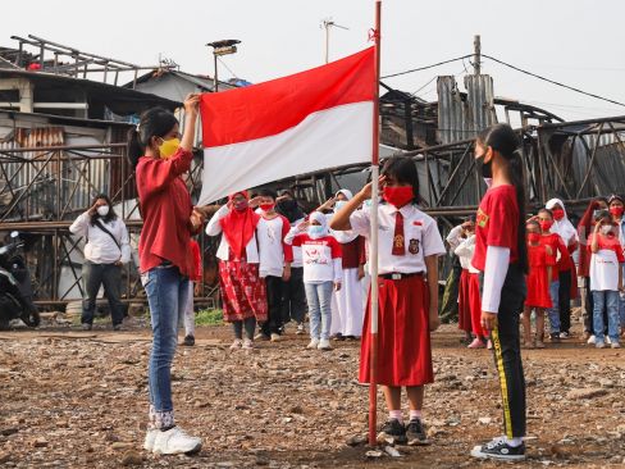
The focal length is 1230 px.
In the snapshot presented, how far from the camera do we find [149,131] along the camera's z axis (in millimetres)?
7495

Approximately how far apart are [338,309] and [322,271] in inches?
68.3

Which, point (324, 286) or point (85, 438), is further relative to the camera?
point (324, 286)

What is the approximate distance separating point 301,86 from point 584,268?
869cm

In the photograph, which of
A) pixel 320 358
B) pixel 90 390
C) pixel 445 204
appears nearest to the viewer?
pixel 90 390

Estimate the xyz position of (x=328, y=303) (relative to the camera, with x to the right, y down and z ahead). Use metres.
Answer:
(0.19, 0.82, 14.67)

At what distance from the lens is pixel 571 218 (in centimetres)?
2354

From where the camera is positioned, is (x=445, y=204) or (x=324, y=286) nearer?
(x=324, y=286)

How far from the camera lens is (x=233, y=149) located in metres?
7.72

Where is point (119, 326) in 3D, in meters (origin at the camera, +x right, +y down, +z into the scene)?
(-2.94, 1.40, 18.87)

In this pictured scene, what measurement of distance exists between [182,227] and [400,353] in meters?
1.51

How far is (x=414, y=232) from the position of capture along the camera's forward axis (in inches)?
301

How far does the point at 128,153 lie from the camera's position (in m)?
7.64

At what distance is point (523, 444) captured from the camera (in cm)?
694

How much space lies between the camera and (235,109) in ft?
25.3

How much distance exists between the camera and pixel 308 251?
14.9 m

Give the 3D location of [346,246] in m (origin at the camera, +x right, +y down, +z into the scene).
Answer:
(0.42, 0.15, 15.16)

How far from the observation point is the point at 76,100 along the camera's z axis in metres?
34.8

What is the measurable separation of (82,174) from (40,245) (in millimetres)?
1769

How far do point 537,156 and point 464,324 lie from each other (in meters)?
9.61

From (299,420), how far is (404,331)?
1.49 meters

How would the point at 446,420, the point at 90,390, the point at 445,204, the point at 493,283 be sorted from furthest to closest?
the point at 445,204, the point at 90,390, the point at 446,420, the point at 493,283

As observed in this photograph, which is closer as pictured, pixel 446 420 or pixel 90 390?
pixel 446 420
